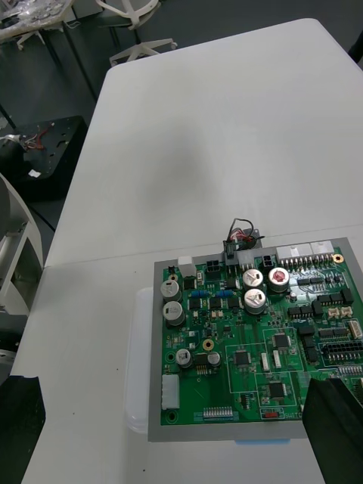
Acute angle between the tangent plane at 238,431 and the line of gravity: 87°
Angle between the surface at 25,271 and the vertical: 5°
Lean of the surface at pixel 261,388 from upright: 88°
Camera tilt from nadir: 40°
